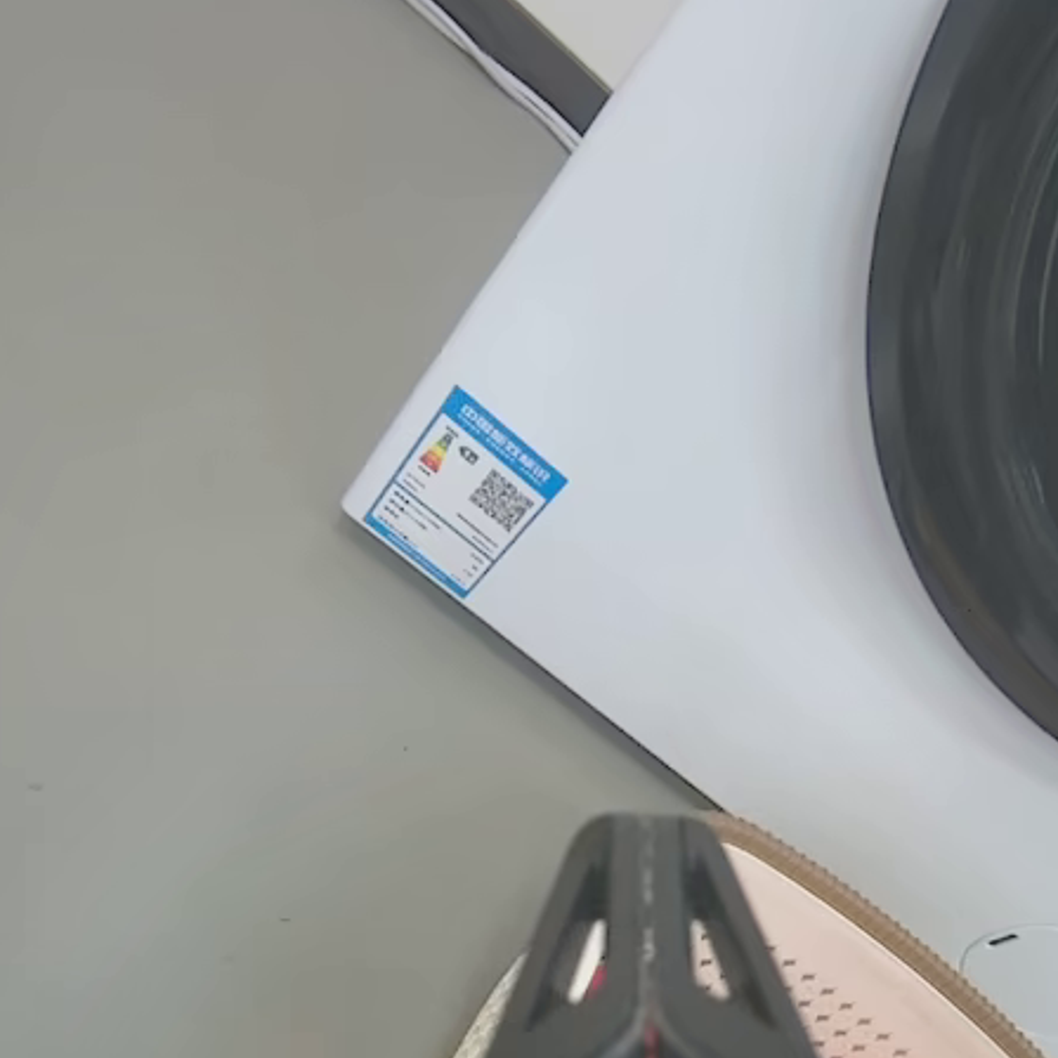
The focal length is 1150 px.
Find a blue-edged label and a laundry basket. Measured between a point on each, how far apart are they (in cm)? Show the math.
Blue-edged label: pixel (473, 482), depth: about 54.9 cm
Laundry basket: pixel (915, 1037), depth: about 54.4 cm
Offset across the image: about 33.9 cm
Depth offset = 54.9 - 54.4 = 0.5 cm
Straight-line distance = sqrt(offset across the image^2 + depth offset^2) = sqrt(33.9^2 + 0.5^2) = 33.9 cm
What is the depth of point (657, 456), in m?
0.508
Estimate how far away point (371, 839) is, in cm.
52.6
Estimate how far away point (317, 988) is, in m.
0.482
